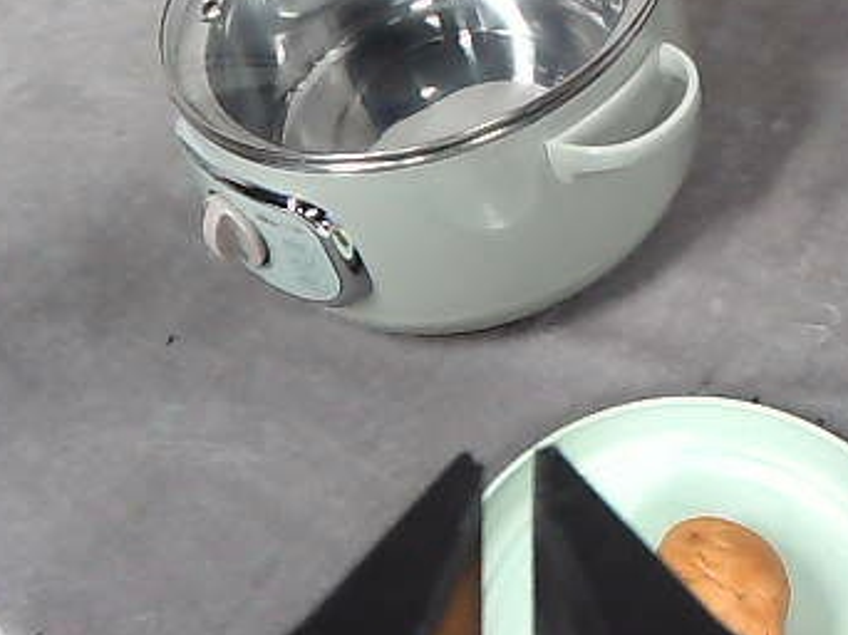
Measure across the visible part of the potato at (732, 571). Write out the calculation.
Actual span ≈ 5.1 cm
Endpoints: (682, 521), (785, 624)
Span in the image = √((785 − 682)² + (624 − 521)²) = 146 px
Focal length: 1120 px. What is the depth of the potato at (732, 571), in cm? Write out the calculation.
Depth = focal length × actual span ÷ span in the image = 1120 × 5.1 ÷ 146 = 39.1 cm
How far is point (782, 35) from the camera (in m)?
0.634
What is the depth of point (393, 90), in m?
0.606
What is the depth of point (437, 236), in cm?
46.6
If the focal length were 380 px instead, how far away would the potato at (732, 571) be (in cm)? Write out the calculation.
Depth = focal length × actual span ÷ span in the image = 380 × 5.1 ÷ 146 = 13.3 cm
